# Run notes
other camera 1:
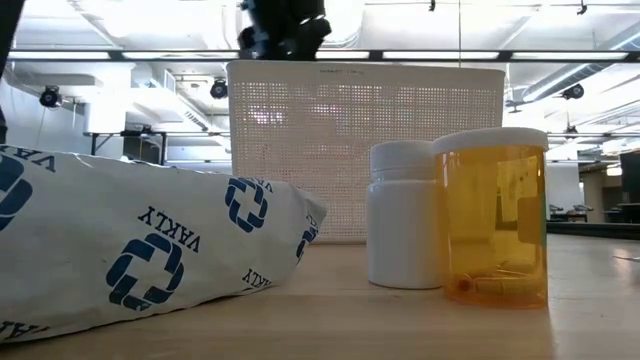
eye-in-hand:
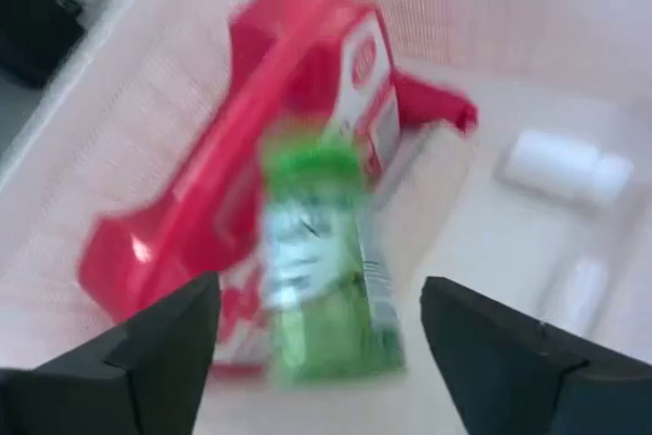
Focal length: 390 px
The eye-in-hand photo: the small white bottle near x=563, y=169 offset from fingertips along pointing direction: 0.195 m
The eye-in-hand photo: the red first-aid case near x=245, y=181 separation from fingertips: 0.121 m
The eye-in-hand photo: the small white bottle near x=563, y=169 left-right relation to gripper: right
